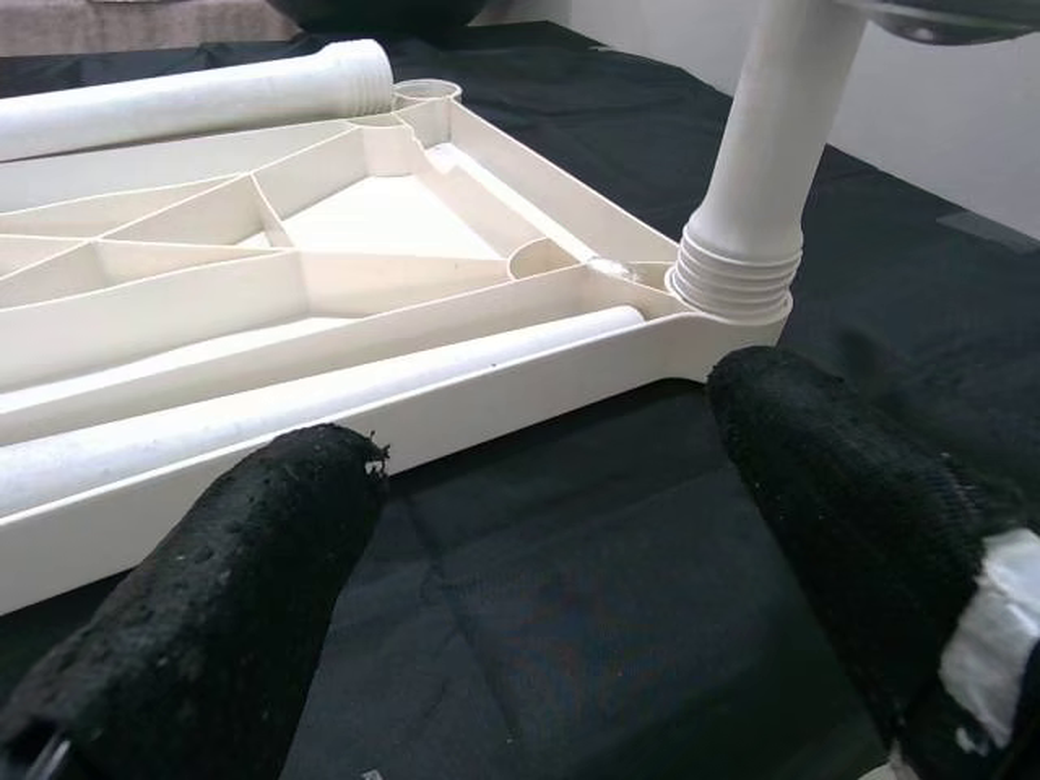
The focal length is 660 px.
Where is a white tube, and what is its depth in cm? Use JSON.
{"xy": [345, 80], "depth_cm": 40.2}
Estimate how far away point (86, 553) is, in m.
0.171
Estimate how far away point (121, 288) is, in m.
0.252
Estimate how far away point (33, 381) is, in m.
0.243
